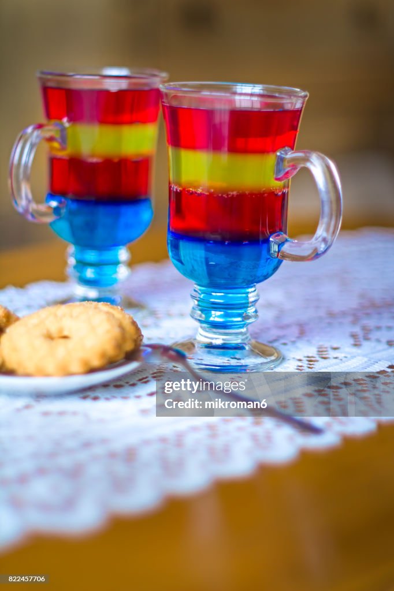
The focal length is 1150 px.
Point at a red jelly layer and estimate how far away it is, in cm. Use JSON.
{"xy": [231, 128], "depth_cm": 58.7}
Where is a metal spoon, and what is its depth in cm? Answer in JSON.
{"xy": [181, 361], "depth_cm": 54.9}
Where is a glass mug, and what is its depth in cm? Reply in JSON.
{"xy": [236, 207], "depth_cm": 60.0}
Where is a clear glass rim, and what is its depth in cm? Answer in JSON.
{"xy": [235, 90], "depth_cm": 60.7}
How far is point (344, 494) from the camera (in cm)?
48.1
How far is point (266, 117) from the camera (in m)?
0.59
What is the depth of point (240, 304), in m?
0.62
